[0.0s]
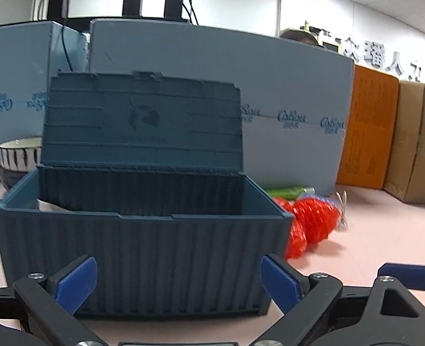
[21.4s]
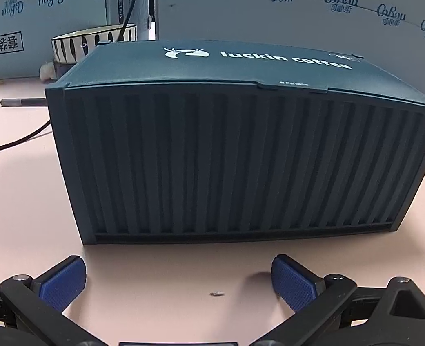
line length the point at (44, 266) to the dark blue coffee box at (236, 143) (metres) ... 0.123
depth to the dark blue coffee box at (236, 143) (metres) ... 0.131
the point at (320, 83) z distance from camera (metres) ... 0.122
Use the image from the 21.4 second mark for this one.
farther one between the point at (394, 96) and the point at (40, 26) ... point at (40, 26)
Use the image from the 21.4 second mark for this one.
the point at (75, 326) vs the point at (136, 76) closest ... point at (75, 326)
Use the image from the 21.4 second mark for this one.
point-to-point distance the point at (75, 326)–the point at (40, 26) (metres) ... 0.491
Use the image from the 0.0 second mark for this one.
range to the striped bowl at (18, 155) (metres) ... 0.353
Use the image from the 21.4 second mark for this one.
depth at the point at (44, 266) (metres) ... 0.146
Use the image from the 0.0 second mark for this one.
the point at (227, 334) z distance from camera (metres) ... 0.214
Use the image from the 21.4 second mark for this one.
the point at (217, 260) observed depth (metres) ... 0.162
